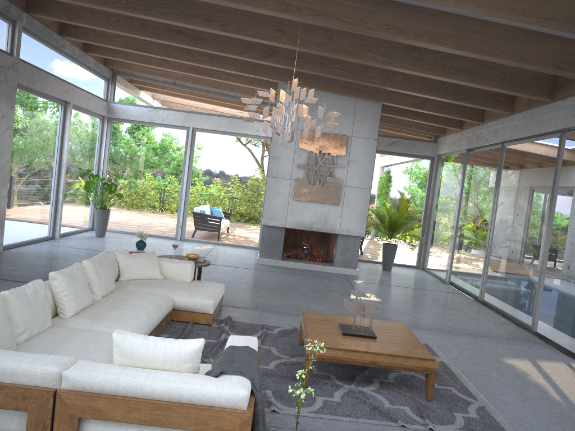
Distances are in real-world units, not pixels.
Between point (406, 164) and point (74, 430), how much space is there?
10365mm

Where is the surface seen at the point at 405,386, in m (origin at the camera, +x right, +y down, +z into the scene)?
(0.99, 1.44, 4.18)

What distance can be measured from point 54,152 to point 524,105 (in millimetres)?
8256

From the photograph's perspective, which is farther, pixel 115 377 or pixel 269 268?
pixel 269 268

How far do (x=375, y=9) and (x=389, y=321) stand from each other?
11.0 ft

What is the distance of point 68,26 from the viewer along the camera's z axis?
8873 millimetres

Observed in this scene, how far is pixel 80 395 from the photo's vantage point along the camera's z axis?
96.9 inches

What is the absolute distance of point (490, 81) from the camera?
21.8 feet

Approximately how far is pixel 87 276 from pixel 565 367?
499 cm

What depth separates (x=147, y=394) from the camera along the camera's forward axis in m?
2.49

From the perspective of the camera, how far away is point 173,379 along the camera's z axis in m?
2.54

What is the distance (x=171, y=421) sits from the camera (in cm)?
247

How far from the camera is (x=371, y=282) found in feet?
30.1

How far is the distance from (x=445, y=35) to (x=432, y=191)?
670 centimetres

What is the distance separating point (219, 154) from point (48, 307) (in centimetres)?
840

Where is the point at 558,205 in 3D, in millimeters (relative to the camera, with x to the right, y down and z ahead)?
(7713, -296, 14176)

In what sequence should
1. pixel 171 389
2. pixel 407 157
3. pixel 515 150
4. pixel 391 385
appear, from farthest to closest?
pixel 407 157 → pixel 515 150 → pixel 391 385 → pixel 171 389

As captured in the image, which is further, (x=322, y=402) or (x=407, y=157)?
(x=407, y=157)

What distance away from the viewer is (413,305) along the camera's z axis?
24.9ft

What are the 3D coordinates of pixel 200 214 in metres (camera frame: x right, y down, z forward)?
(-2.06, -0.03, 11.84)

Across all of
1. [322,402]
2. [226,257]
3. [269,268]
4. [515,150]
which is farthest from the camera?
[226,257]

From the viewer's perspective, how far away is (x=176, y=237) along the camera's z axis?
1182 cm

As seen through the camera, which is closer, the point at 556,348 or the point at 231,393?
the point at 231,393
